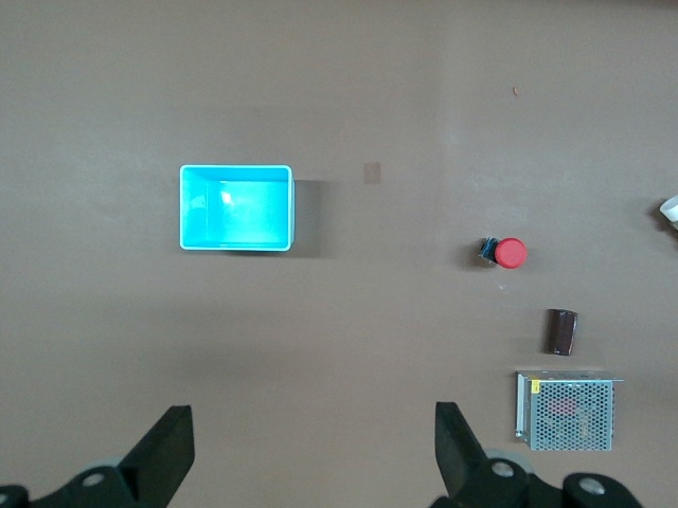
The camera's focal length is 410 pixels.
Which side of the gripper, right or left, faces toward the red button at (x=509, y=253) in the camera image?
right
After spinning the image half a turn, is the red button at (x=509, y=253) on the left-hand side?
yes
